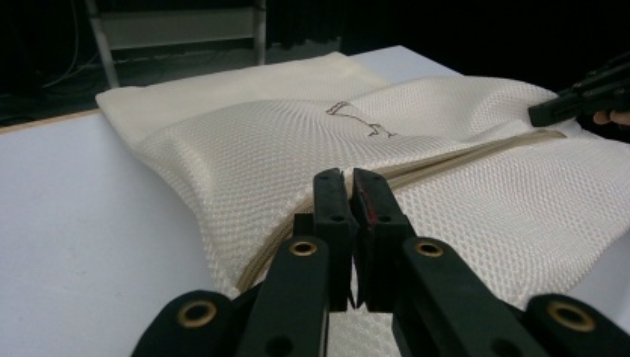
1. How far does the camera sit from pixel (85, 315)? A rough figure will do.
0.20m
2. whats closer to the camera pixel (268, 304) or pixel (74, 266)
pixel (268, 304)
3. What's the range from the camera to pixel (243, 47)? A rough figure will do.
1.80m
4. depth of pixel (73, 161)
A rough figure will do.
0.30m
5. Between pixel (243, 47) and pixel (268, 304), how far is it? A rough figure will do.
1.94m
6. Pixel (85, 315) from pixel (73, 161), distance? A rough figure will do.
0.16m
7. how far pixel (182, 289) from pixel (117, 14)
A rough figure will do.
1.43m
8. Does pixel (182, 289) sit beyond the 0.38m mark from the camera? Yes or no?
no
